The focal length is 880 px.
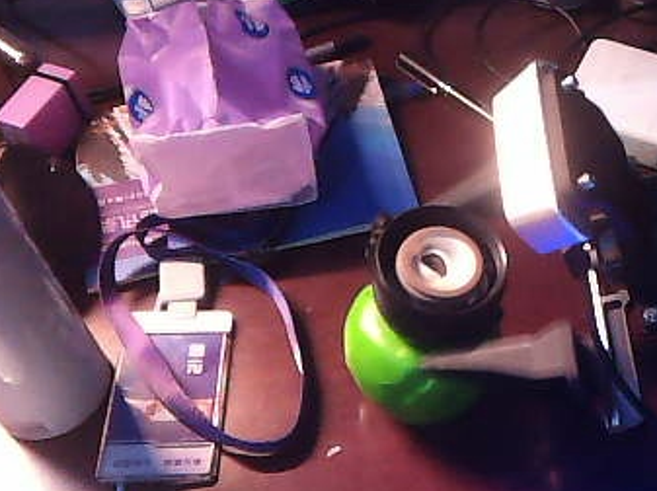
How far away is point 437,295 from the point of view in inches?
15.46

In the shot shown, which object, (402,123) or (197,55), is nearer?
(197,55)

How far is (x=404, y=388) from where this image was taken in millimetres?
427

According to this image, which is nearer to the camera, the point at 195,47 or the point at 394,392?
the point at 394,392

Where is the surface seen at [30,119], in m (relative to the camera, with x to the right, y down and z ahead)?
(-0.189, -0.080, 0.604)

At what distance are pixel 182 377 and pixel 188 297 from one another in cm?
5.2

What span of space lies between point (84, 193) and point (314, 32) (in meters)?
0.218

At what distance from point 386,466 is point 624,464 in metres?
0.125

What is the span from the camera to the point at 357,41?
2.204ft

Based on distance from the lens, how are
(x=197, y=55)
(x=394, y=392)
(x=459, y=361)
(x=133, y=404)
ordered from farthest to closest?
(x=197, y=55), (x=133, y=404), (x=394, y=392), (x=459, y=361)

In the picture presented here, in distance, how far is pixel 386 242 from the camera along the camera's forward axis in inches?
16.01

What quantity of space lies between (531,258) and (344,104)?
176 mm

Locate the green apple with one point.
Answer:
(394, 369)

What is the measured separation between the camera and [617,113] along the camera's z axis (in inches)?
21.99

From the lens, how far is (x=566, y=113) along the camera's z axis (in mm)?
319

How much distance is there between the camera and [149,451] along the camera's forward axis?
0.480 metres

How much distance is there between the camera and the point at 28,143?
1.900ft

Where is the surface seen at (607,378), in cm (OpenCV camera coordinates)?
(11.7, 5.6, 35.9)
